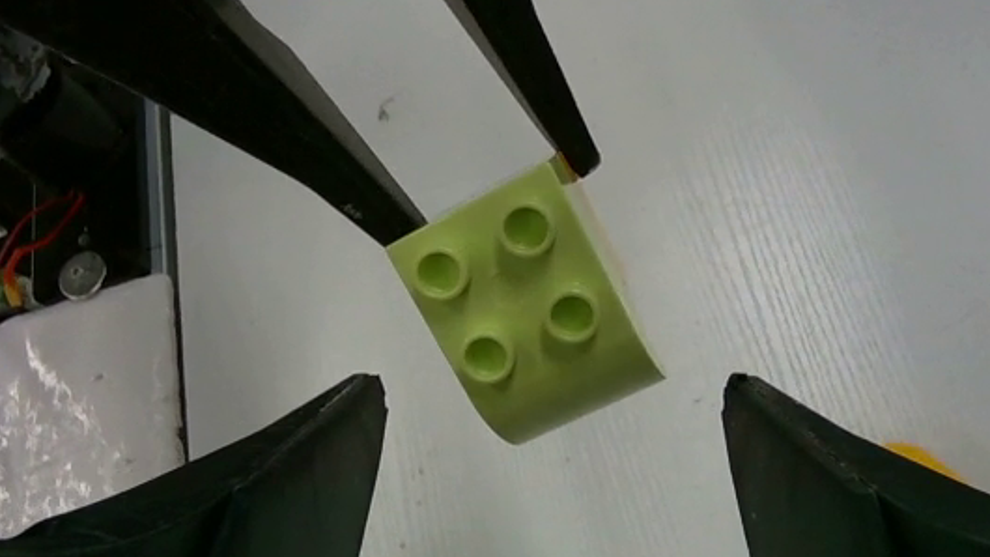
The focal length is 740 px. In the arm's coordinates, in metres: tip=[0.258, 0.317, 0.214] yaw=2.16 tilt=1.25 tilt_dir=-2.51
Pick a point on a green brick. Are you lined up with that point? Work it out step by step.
Green brick: at (516, 298)
Spot straight below the gripper: (550, 389)
Error right in the picture ≈ -0.002 m
Error up in the picture ≈ 0.008 m
Picture right, in the arm's axes = (cos(yaw), sin(yaw)) = (cos(2.16), sin(2.16)) = (-0.556, 0.831)
Picture up, in the arm's axes = (-sin(yaw), cos(yaw)) = (-0.831, -0.556)
Move = error right × picture right + error up × picture up = -0.002 × (-0.556, 0.831) + 0.008 × (-0.831, -0.556) = (-0.006, -0.006) m
Target = tip + move = (0.258, 0.317) + (-0.006, -0.006) = (0.252, 0.311) m
Distance to move = √((-0.006)² + (-0.006)²) = 0.008 m
Lined up (within 0.02 m)? 0.008 < 0.02, so yes
